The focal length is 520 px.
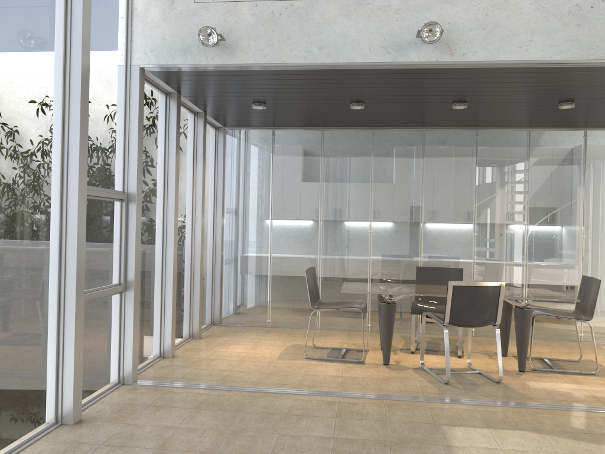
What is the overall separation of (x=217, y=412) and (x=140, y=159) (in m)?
2.18

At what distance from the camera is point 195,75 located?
4693 mm

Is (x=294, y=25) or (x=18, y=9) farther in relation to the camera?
(x=294, y=25)

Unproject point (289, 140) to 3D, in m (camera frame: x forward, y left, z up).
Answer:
(7.05, 0.18, 1.16)

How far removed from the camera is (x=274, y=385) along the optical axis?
14.8ft

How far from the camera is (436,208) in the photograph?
686cm

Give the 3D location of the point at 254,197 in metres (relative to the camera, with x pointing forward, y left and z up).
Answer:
(7.10, 0.64, 0.40)

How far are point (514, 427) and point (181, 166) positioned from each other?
13.6 feet

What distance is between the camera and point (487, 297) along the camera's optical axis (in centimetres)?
467

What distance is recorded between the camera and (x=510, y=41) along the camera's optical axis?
13.4ft

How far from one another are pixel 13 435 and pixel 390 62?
3.67 metres

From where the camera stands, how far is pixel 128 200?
14.5ft

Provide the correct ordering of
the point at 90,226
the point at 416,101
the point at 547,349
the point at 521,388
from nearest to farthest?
1. the point at 90,226
2. the point at 521,388
3. the point at 416,101
4. the point at 547,349

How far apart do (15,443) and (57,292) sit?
93 centimetres

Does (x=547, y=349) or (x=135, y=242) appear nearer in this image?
(x=135, y=242)

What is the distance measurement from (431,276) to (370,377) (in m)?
1.92

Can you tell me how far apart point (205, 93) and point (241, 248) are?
2.46 metres

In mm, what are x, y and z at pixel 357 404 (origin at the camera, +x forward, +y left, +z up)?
(4057, -428, -1375)

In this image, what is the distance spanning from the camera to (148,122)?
16.1 feet

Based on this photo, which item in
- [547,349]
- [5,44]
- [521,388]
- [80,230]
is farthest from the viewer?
[547,349]

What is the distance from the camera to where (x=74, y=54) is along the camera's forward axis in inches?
139

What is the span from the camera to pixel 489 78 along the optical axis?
458 cm

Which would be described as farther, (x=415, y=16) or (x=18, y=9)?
(x=415, y=16)
